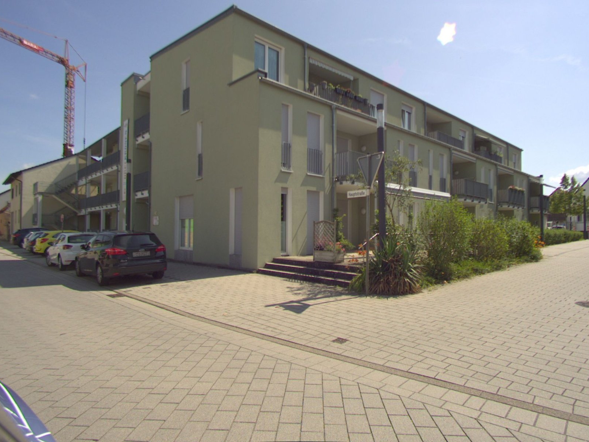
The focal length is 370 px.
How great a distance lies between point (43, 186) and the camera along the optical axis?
3907 cm

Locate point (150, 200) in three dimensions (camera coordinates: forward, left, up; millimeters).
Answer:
(18945, 7359, 1023)

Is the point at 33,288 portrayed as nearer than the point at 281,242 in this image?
Yes

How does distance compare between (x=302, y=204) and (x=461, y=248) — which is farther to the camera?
(x=302, y=204)

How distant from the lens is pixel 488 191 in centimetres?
2321

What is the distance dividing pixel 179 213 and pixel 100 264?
6.33m

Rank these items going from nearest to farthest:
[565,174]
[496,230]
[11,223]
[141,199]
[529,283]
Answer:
[529,283]
[496,230]
[141,199]
[565,174]
[11,223]

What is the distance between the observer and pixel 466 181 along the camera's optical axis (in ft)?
69.0

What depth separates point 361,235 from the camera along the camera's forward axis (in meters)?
18.0

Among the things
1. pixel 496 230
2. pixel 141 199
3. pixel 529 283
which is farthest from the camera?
pixel 141 199

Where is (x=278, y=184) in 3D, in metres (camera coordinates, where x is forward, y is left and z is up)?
(12.62, 0.55, 1.21)

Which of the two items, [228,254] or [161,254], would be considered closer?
[161,254]

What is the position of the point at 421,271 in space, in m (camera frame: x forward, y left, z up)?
(8.38, -2.91, -1.13)

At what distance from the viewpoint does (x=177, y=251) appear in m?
16.7

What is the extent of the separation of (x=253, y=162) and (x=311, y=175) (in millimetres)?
2613

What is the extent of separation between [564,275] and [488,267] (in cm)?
212

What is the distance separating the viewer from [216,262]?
13.9m

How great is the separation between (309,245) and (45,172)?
37.3 metres

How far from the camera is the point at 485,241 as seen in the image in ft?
41.7

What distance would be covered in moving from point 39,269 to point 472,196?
73.6 ft

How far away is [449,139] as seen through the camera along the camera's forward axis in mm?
23216

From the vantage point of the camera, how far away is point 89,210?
35.8 m

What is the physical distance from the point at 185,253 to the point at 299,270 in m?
6.89
